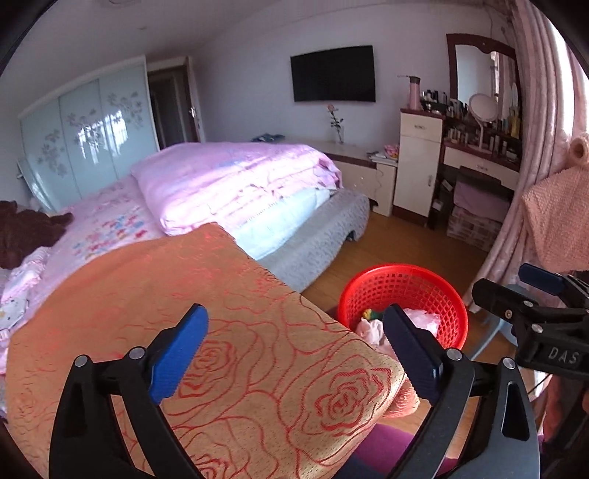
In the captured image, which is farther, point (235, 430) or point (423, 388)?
point (235, 430)

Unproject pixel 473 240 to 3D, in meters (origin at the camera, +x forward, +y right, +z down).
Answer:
(1.189, 1.216, -0.036)

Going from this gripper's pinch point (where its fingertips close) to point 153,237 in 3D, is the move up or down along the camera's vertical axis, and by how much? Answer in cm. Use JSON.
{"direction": "up", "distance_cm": 6.5}

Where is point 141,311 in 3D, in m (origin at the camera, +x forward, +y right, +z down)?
(0.257, -0.215, 0.092)

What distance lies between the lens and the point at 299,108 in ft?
6.867

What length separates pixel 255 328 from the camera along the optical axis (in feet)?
0.787

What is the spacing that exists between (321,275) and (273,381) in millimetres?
970

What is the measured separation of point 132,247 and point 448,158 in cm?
153.3

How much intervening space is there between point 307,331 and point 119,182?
2.307m

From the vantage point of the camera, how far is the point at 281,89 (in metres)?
2.103

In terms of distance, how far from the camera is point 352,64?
1.422 meters

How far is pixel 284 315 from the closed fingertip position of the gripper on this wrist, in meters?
0.130

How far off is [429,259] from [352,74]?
159.1 cm

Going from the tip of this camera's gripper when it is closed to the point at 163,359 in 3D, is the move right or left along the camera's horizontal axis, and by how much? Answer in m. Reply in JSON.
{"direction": "left", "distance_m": 0.048}

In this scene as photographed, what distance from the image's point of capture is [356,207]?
3.845 feet

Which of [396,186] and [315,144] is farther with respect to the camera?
[315,144]

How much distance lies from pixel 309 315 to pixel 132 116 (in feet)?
12.436

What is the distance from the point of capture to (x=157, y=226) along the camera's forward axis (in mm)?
752

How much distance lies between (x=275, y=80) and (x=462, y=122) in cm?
198.3

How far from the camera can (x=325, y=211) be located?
109.7 centimetres

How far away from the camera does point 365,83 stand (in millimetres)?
1463

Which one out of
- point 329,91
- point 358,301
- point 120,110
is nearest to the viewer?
point 358,301

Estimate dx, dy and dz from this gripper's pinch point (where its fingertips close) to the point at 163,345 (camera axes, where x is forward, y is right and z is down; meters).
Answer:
(-0.058, -0.052, 0.005)

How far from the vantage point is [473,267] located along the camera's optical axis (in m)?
1.048

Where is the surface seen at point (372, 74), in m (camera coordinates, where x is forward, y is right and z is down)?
(1.376, 0.632, -1.381)

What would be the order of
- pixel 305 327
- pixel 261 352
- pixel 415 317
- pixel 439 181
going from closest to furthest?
1. pixel 261 352
2. pixel 305 327
3. pixel 415 317
4. pixel 439 181

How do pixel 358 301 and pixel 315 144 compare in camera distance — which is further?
pixel 315 144
